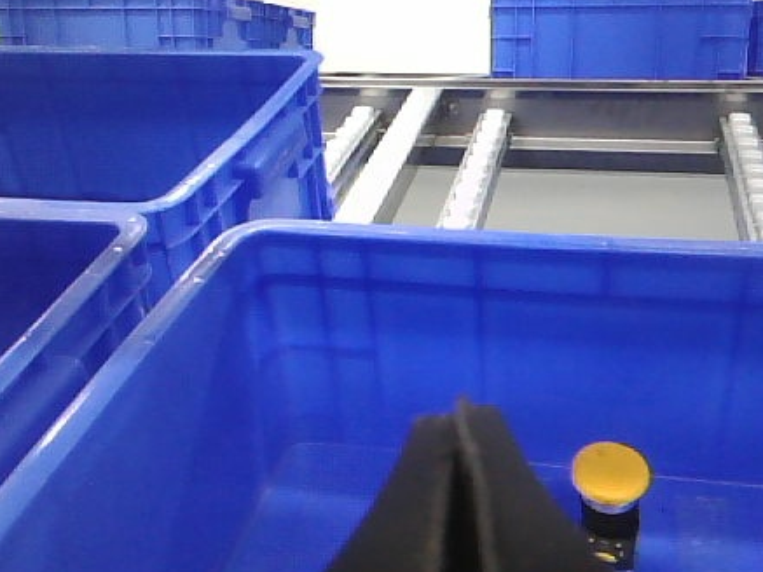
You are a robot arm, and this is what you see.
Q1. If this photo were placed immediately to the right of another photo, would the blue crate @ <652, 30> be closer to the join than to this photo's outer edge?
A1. no

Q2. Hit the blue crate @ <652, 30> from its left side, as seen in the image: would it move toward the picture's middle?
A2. no

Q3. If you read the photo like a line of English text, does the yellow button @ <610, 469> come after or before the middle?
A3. after

